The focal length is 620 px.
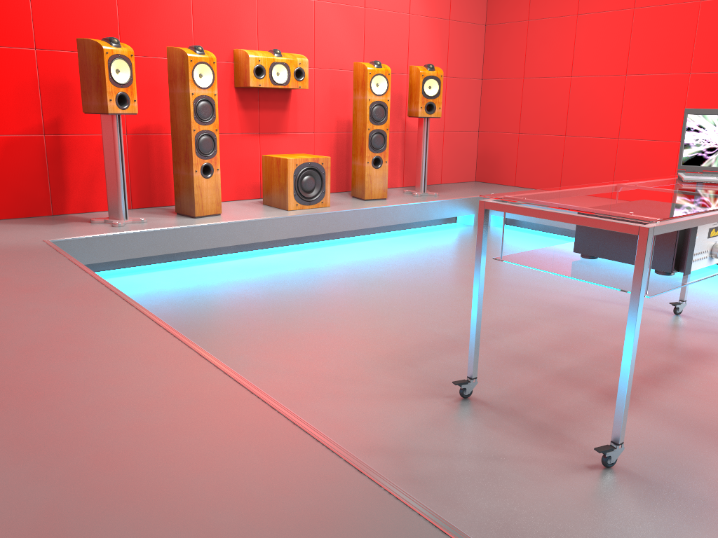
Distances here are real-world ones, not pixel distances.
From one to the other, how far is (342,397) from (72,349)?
2.80 ft

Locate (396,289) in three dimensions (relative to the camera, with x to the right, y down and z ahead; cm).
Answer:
(20, 11, 337)

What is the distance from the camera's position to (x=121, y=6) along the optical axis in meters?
3.94

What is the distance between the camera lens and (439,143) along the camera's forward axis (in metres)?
5.94

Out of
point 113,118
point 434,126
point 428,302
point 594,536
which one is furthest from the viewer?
point 434,126

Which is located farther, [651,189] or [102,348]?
[651,189]

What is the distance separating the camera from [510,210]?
1865 mm

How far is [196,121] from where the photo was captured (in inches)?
150

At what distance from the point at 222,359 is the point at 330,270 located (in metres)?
1.43

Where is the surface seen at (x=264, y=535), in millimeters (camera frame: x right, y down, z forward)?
(-158, 446, 1040)

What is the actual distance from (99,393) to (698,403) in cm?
188

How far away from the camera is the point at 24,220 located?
3769 mm

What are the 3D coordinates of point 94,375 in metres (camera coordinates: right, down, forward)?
(-0.70, 0.28, 1.64)

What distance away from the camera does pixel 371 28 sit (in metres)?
5.16

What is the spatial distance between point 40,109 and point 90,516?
337cm

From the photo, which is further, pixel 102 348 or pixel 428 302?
pixel 428 302

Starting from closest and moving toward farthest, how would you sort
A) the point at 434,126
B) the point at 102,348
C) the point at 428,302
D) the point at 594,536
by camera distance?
the point at 594,536, the point at 102,348, the point at 428,302, the point at 434,126

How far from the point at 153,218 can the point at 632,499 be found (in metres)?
3.21

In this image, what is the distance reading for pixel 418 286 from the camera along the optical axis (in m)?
3.43

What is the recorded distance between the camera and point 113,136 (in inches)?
141

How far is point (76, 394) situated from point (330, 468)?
707 mm

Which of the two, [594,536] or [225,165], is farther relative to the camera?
[225,165]

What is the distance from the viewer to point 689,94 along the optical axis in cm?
463
